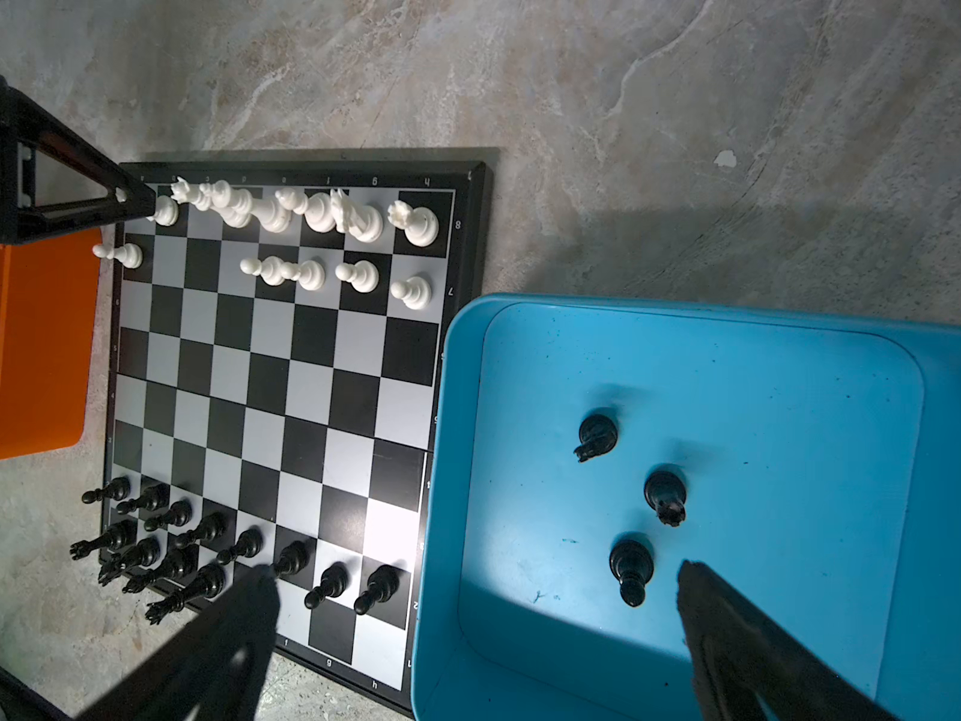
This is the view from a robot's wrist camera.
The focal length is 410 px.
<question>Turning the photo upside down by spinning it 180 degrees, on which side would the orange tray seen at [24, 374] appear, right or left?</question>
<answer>Right.</answer>
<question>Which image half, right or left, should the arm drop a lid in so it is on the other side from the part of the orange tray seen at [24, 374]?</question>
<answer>Right.</answer>
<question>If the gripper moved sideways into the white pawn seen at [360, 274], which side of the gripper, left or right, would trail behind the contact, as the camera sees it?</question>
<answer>Right.</answer>
